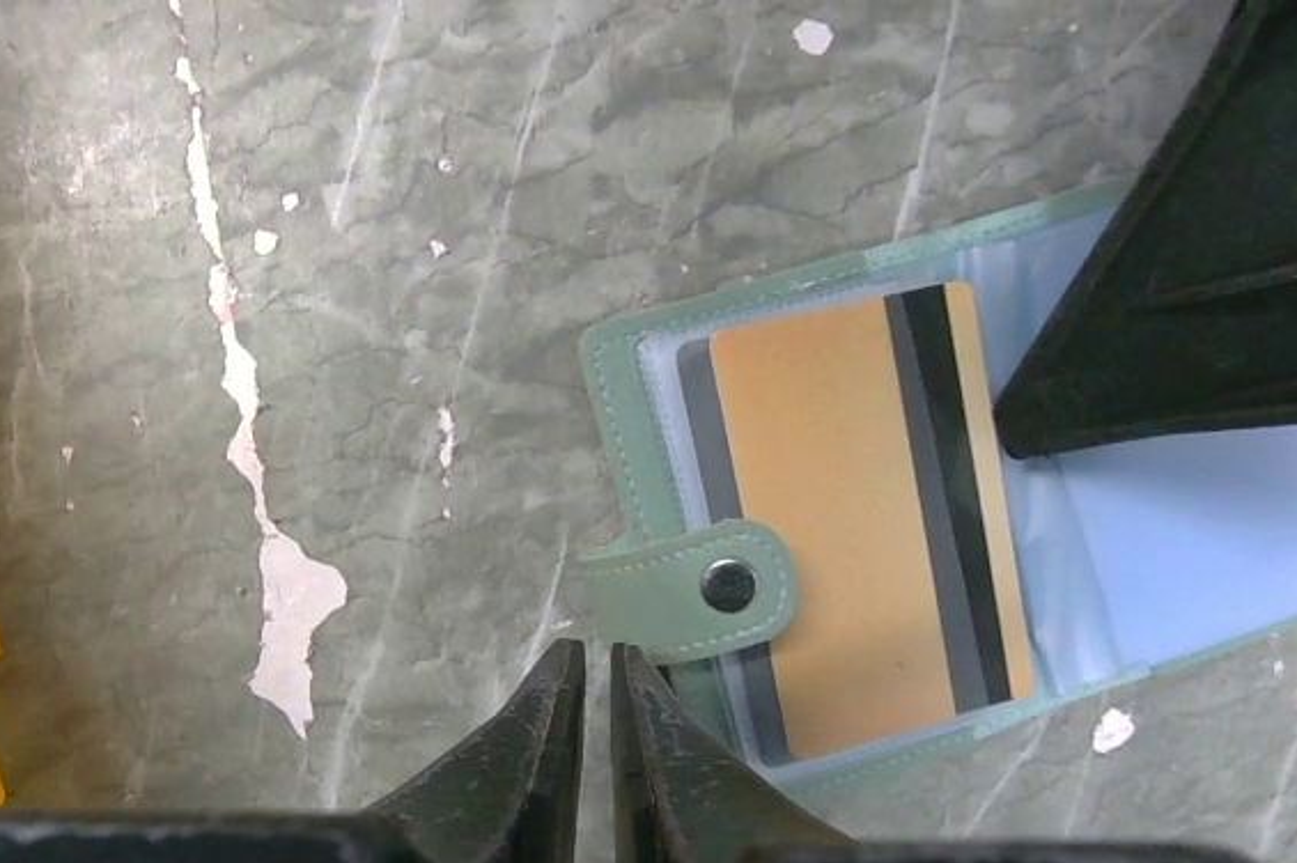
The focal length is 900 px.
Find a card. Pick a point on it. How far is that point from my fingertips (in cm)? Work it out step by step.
Where the fingertips would meet: at (611, 670), depth: about 14.9 cm
Card: at (843, 418), depth: about 17.5 cm
Ahead = object depth - fingertip depth = 17.5 - 14.9 = 2.6 cm
Right of the fingertips: about 4.5 cm
Down from the fingertips: about -4.6 cm
Distance = sqrt(ahead^2 + right^2 + down^2) = sqrt(2.6^2 + 4.5^2 + (-4.6)^2) = 6.9 cm
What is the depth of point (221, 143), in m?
0.160
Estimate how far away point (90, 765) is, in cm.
16.8
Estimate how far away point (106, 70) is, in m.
0.156
